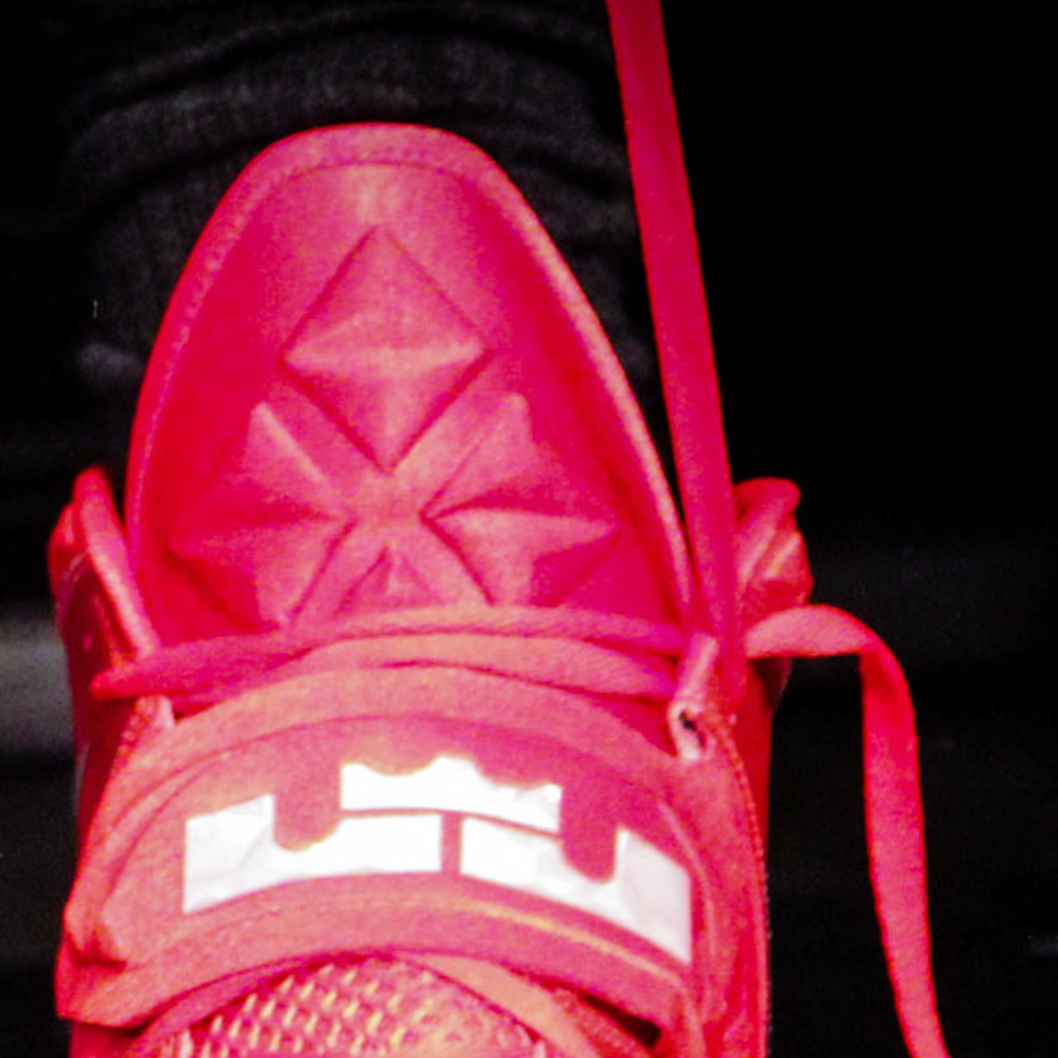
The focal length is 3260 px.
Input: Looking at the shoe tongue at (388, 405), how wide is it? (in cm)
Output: 8.6 centimetres
